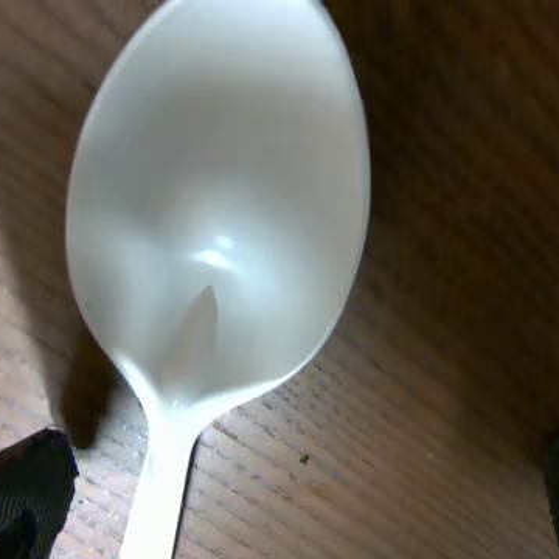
fingertips to the spoon at x=218, y=218 under 8 cm?
Answer:
Yes.
